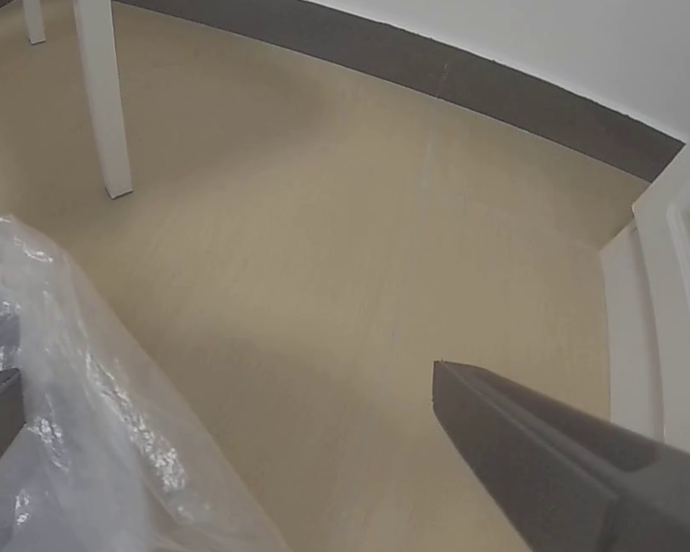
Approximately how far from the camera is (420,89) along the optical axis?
66.6cm

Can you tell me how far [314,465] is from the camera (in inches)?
14.46

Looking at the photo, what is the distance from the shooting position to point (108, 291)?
0.380 metres

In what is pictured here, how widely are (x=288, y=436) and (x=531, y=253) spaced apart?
0.361 metres

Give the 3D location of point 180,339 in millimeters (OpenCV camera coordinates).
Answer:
(-143, 61, 383)

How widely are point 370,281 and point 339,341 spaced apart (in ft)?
0.249

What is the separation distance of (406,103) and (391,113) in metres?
0.041

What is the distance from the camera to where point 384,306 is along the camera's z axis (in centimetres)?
46.0

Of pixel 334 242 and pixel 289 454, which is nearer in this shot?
pixel 289 454

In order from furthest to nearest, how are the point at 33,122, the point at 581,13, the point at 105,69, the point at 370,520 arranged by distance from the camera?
1. the point at 581,13
2. the point at 33,122
3. the point at 370,520
4. the point at 105,69

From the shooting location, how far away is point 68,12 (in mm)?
575

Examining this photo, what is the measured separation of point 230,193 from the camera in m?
0.476

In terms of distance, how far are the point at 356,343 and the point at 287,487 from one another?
5.62 inches

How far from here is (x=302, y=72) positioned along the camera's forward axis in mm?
626

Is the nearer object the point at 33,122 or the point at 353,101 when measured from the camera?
the point at 33,122

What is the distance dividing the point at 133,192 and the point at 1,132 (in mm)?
213

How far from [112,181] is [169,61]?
0.903 feet

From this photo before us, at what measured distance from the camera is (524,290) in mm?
519

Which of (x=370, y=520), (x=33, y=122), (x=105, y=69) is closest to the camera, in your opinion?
(x=105, y=69)

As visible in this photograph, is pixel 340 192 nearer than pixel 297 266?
No

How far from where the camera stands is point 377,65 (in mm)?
648

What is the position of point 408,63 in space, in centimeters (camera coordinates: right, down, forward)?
(11.0, -31.7, 63.6)

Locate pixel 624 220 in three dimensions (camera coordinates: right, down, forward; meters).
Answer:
(0.423, -0.060, 0.636)
